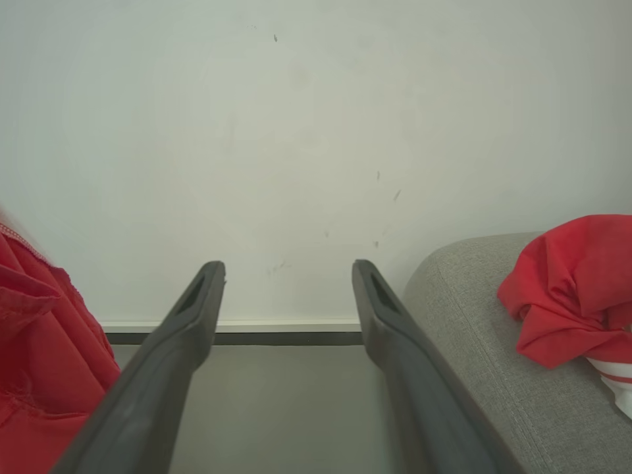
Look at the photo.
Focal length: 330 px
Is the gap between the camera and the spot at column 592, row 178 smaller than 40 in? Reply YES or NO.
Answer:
YES
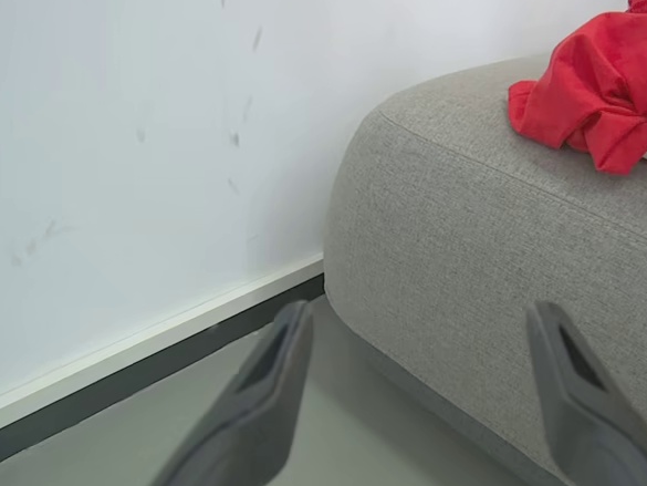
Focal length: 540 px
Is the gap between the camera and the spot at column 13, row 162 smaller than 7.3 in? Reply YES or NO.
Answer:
NO
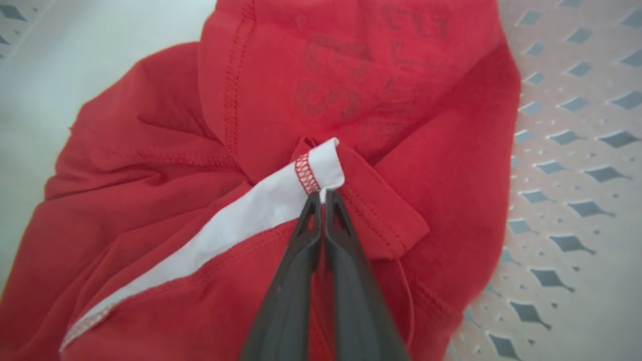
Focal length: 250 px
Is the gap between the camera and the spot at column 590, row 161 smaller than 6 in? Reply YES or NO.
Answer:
YES
